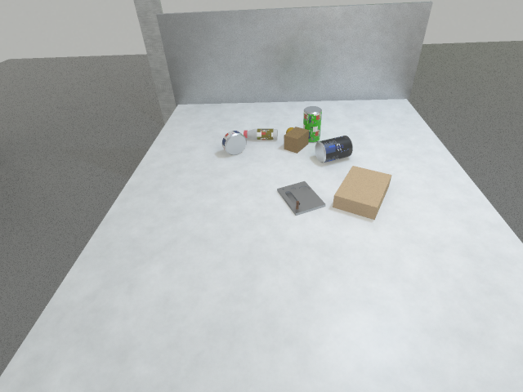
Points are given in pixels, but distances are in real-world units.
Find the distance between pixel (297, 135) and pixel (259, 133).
16.0cm
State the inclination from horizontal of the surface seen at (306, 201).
0 degrees
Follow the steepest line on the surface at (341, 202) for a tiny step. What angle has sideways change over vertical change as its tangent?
0 degrees
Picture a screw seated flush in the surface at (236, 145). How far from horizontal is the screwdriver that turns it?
0 degrees
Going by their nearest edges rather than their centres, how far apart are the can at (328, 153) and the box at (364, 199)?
8.6cm
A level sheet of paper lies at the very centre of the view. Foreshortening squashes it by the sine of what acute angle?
38 degrees
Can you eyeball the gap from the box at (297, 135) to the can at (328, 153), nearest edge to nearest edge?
6.3cm
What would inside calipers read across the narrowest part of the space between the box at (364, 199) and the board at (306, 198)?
2.0cm
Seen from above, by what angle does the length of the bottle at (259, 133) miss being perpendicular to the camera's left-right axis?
82 degrees
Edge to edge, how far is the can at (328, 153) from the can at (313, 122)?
8.7cm
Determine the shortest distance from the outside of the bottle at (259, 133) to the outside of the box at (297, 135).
5.4cm
